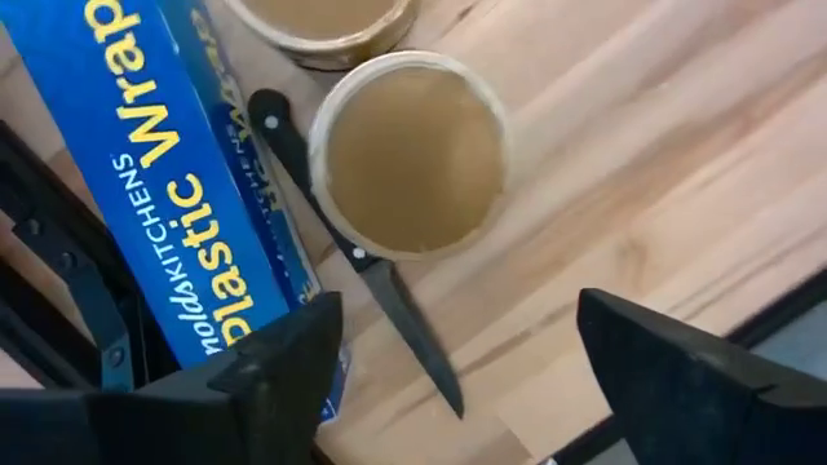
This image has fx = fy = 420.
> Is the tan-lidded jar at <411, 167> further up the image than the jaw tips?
yes
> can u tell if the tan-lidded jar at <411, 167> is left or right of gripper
left
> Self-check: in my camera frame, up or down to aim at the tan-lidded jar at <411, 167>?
up
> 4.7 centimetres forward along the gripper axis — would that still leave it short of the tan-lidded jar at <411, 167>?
no
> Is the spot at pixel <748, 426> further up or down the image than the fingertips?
down
